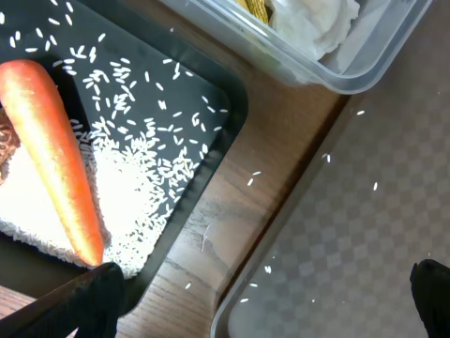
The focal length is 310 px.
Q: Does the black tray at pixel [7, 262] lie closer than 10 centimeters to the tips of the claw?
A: no
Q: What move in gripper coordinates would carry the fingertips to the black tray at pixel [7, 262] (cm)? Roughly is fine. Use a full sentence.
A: Using the gripper's own axes, the move from the fingertips to the black tray at pixel [7, 262] is 18 centimeters left, 8 centimeters down and 9 centimeters forward.
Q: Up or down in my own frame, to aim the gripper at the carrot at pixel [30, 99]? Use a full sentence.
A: In the gripper frame, the vertical direction toward the carrot at pixel [30, 99] is up.
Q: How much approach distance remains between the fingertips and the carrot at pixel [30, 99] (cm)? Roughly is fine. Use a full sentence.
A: The approach-axis offset between the TCP and the carrot at pixel [30, 99] is 11 centimeters.
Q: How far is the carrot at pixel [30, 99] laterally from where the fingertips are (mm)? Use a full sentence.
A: The side-to-side move that centers the gripper on the carrot at pixel [30, 99] is 146 millimeters left.
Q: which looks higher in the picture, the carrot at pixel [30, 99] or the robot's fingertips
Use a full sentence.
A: The carrot at pixel [30, 99] is higher in the picture.
